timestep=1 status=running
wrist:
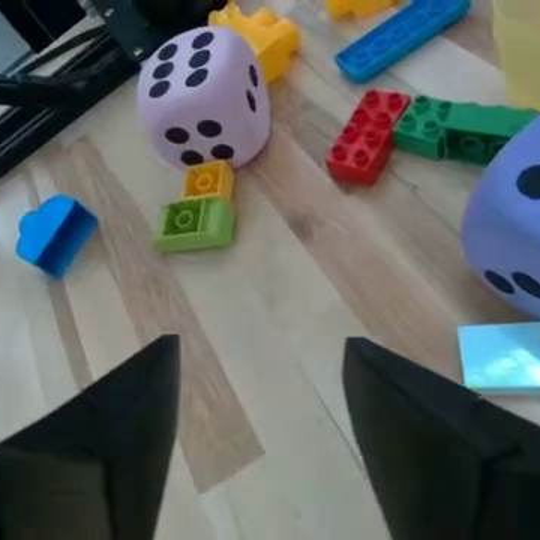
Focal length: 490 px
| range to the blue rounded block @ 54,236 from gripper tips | 0.328 m |
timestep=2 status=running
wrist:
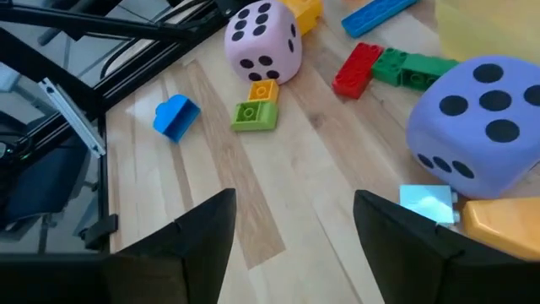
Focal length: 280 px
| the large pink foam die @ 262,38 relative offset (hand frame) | Left: 0.020 m, up: 0.069 m, forward: 0.239 m |
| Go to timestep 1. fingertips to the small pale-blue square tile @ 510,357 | Right: 0.128 m, down: 0.064 m, forward: 0.107 m |
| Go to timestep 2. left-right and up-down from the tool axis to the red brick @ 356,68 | Right: 0.086 m, up: 0.036 m |
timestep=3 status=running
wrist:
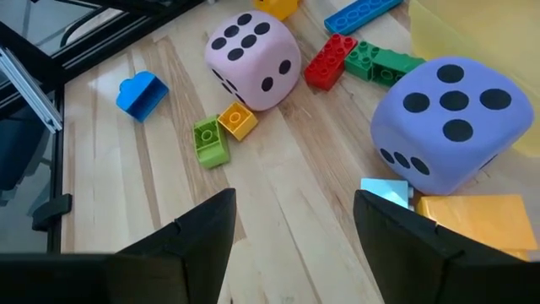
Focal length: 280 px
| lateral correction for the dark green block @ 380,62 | Right: 0.100 m |
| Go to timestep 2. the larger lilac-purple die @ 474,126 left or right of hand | Right |
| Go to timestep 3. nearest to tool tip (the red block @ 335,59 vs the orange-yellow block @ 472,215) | The orange-yellow block |
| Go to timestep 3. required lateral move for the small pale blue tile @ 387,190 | Right |
